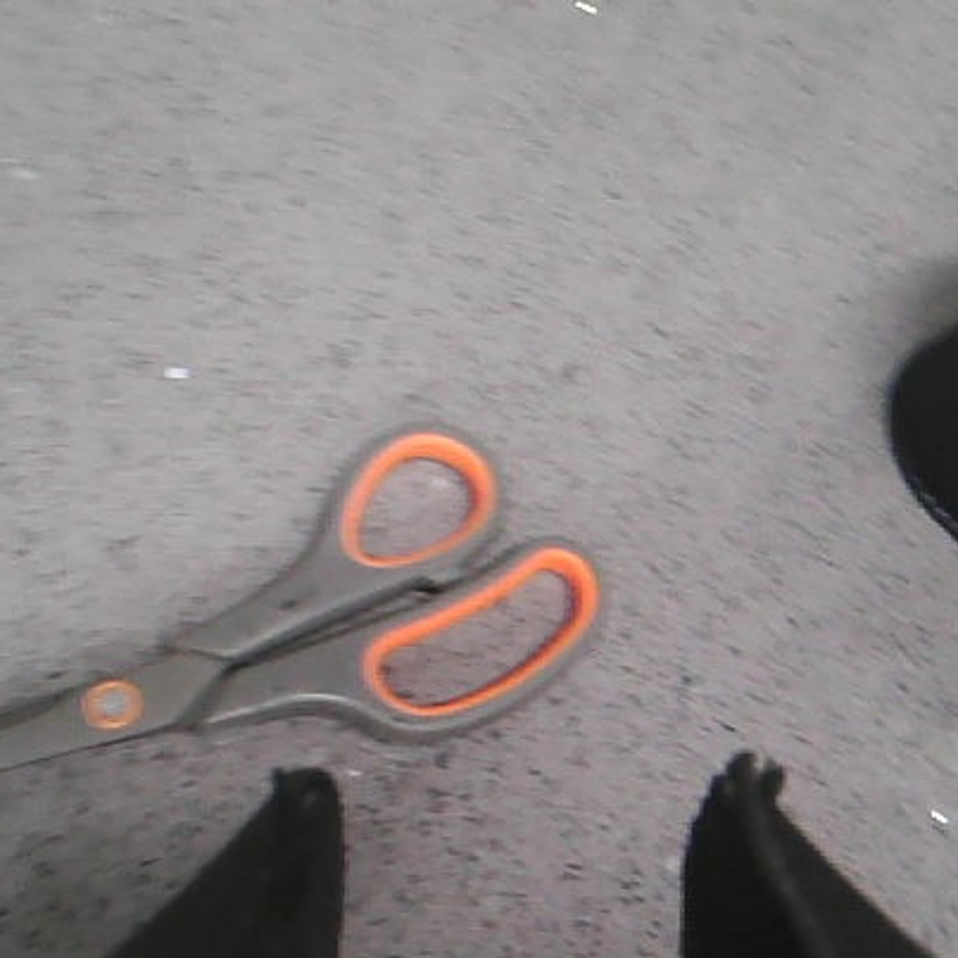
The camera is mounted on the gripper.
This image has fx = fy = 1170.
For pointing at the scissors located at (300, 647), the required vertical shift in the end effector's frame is down.
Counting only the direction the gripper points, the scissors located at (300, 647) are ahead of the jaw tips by 14.9 cm.
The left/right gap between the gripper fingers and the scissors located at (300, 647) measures 5.0 cm to the left.
